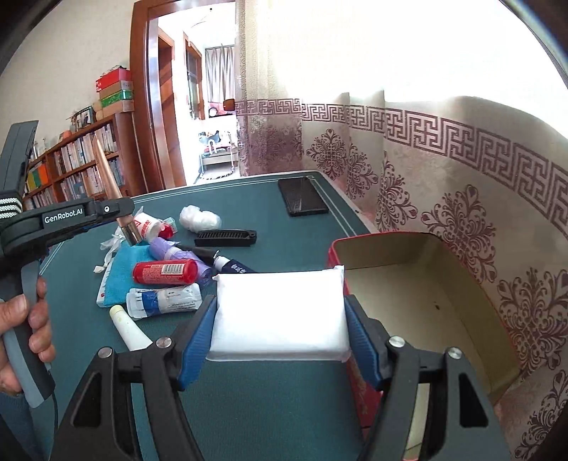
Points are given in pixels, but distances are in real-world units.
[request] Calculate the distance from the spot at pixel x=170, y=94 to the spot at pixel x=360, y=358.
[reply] 283.2 cm.
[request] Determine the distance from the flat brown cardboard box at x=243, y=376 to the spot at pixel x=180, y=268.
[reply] Not in the image.
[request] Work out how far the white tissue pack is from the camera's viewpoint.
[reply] 10.6 cm.
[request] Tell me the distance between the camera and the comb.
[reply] 33.7 cm.
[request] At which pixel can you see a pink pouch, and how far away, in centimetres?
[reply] No pink pouch in this image.
